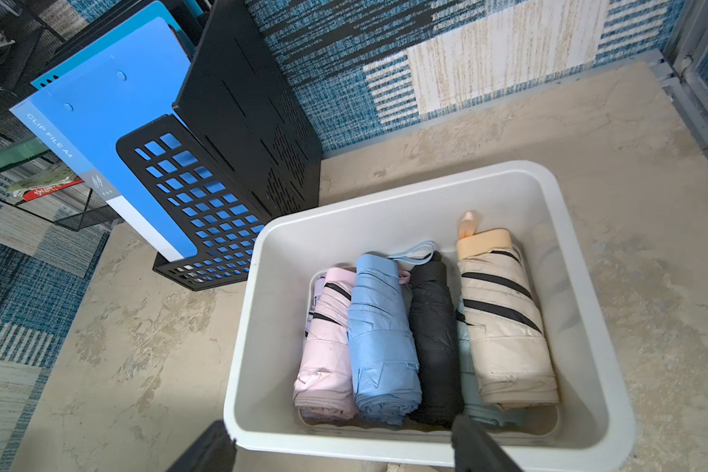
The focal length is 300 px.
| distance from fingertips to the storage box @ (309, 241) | 283 mm |
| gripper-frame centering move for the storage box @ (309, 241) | 42 mm left, 50 mm down |
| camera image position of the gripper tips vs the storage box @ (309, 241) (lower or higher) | lower |
